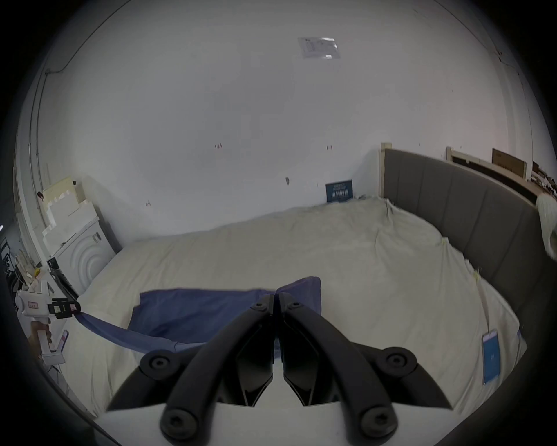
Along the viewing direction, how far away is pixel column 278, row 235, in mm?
736 millimeters
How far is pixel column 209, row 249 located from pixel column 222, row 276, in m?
0.236 meters
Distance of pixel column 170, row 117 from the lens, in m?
0.686 meters
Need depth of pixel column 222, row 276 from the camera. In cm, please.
56.1 centimeters
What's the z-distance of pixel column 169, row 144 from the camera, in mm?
761 millimeters
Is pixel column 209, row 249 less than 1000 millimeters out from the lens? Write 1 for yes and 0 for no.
1
